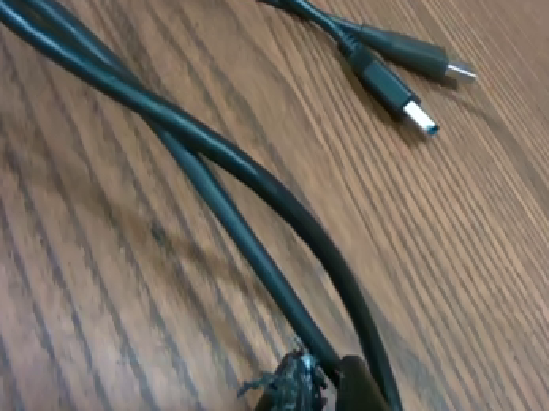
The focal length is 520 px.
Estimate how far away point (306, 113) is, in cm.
17.1
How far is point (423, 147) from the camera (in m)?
0.187
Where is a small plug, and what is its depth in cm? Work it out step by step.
Position in the image: (382, 82)
Opposite edges: (346, 48), (432, 134)
Apparent size = √((432 − 346)² + (134 − 48)²) = 122 px
Physical size ≈ 4.5 cm
Depth = focal length × physical size ÷ apparent size = 520 × 4.5 ÷ 122 = 19.2 cm
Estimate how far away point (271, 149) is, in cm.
15.7
